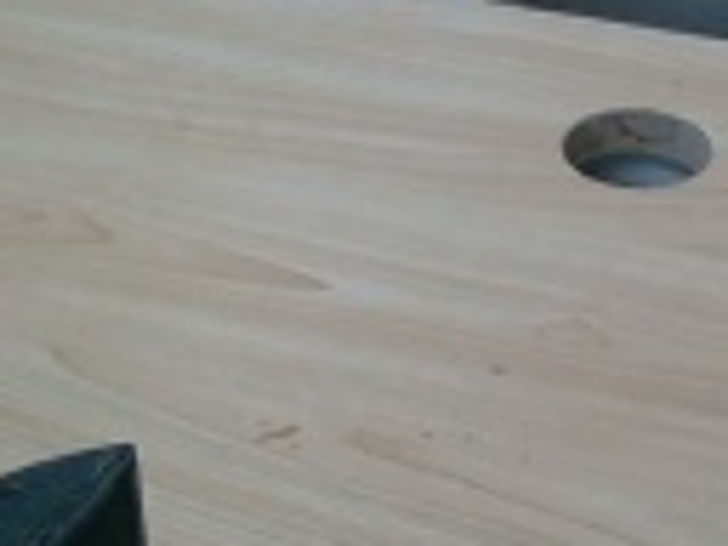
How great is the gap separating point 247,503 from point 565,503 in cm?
7.6

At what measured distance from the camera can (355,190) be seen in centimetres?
40.0

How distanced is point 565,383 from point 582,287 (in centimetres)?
4.1

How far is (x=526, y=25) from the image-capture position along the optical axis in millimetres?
484

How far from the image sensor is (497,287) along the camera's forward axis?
1.164 feet

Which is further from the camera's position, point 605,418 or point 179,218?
point 179,218

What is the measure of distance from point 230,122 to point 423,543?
203 millimetres

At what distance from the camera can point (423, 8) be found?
502 mm

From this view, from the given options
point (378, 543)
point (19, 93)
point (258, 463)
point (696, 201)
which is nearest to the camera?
point (378, 543)

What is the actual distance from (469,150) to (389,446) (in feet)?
0.458

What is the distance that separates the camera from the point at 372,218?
38.8 cm

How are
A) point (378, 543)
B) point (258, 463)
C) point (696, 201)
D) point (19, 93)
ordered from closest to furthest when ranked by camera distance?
1. point (378, 543)
2. point (258, 463)
3. point (696, 201)
4. point (19, 93)

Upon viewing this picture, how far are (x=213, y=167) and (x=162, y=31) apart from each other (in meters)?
0.104

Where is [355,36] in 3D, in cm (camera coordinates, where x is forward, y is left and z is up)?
(48.5, 0.1, 8.8)

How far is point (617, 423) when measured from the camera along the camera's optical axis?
0.306 metres

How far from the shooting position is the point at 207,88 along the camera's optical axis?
0.461 m

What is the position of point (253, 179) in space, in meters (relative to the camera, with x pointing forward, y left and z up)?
(0.411, 0.033, 0.029)

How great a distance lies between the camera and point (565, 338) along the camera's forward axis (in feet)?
1.095

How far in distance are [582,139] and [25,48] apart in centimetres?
21.6

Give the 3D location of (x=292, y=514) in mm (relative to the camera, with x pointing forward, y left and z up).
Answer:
(292, 16, -57)

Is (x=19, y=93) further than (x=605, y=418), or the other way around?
(x=19, y=93)

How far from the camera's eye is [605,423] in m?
0.307

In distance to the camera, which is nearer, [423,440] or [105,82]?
[423,440]
